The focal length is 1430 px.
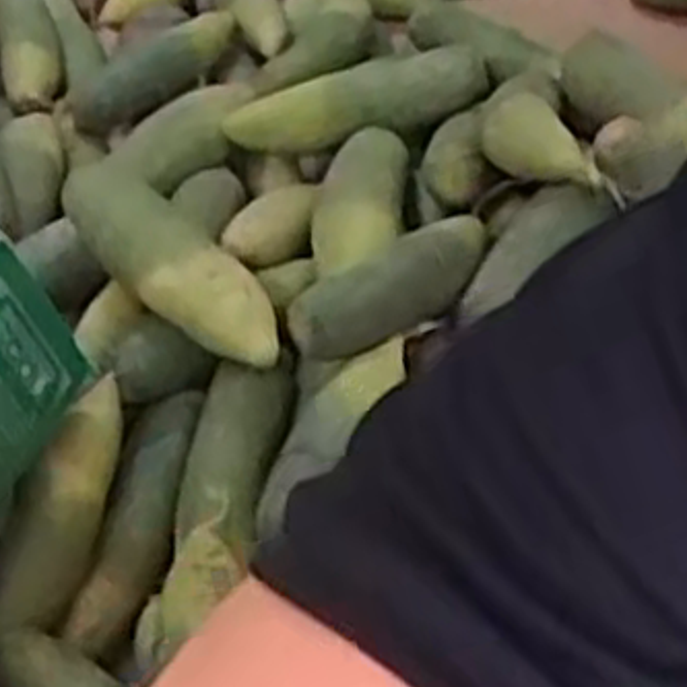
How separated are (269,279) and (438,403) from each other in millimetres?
737

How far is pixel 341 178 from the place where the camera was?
102.1 cm

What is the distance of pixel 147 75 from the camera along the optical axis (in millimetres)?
1254

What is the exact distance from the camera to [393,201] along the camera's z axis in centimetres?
99.4

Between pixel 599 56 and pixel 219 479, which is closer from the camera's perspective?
pixel 219 479

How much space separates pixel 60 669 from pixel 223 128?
479mm

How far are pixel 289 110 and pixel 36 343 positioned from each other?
1.224 ft

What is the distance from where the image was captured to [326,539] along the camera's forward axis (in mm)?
267

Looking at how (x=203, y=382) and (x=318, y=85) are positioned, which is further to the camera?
(x=318, y=85)

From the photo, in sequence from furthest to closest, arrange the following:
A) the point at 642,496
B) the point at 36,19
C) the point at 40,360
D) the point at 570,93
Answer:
the point at 36,19 → the point at 570,93 → the point at 40,360 → the point at 642,496

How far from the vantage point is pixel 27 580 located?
0.853 meters

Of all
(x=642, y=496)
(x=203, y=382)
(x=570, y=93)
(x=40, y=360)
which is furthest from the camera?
(x=570, y=93)

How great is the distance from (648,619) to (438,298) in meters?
0.667

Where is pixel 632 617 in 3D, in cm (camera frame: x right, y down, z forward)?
(5.2, 5.0, 26.1)

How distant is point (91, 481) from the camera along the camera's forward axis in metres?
0.891

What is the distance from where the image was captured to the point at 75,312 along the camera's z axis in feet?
3.332

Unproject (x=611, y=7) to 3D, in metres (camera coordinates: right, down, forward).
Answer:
(0.268, -0.336, 1.415)

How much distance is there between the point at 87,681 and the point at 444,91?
523 mm

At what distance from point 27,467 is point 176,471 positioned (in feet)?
0.300

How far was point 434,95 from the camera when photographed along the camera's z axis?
108.9 centimetres

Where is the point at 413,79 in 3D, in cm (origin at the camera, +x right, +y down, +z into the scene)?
(5.4, -20.3, 109.5)

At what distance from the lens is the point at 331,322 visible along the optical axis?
2.945ft
